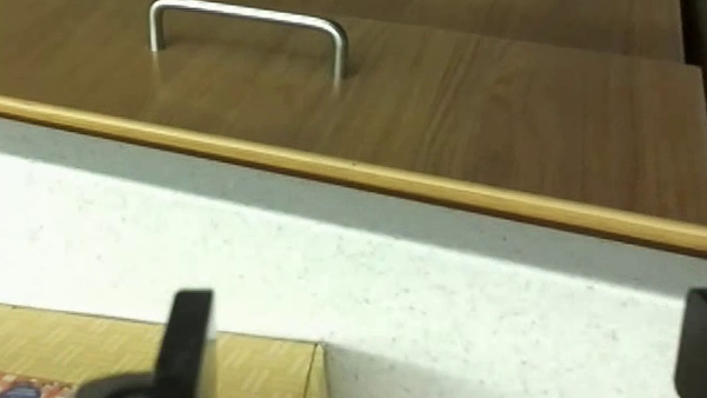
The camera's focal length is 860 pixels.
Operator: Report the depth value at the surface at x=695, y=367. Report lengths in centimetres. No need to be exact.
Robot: around 16 cm
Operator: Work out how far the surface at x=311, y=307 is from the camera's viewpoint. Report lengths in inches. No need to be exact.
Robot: around 15 in
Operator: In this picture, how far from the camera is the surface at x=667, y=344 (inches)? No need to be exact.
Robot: around 13 in
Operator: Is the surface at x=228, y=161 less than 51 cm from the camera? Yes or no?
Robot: yes
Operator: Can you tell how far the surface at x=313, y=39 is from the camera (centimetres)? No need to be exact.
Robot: around 48 cm
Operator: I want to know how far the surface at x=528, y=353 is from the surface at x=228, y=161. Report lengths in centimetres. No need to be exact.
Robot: around 15 cm
